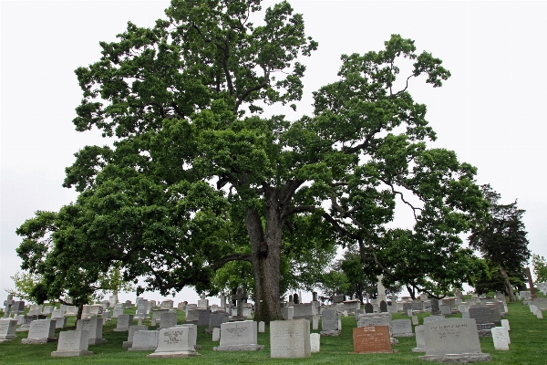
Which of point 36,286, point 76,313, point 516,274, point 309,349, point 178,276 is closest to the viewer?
point 309,349

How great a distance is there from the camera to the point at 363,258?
60.2ft

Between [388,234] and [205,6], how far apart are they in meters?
13.8

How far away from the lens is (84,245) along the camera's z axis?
43.8ft

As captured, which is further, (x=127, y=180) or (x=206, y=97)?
(x=206, y=97)

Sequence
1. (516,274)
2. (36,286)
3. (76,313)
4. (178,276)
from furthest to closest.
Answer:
(516,274)
(76,313)
(178,276)
(36,286)

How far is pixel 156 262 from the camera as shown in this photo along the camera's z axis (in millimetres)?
17016

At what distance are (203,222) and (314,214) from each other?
6.92 m

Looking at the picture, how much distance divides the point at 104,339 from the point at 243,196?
8.96 meters

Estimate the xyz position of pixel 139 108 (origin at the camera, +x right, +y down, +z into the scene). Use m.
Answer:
(-6.53, -3.61, 19.61)

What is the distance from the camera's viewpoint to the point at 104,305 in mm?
33219

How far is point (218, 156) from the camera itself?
15.0 meters

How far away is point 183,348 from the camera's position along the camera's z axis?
1246cm

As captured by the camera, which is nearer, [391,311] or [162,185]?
[162,185]

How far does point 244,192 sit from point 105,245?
218 inches

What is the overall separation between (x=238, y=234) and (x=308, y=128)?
29.8ft

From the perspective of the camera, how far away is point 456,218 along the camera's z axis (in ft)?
51.6

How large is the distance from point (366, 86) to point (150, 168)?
11264mm

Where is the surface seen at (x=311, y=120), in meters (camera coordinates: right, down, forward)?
(1.88, -3.06, 20.09)

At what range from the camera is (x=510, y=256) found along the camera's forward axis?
36625 millimetres

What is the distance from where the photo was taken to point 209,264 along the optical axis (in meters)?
21.3

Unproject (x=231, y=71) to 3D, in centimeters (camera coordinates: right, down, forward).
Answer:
(-237, -619, 2258)

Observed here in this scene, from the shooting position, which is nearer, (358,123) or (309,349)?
(309,349)
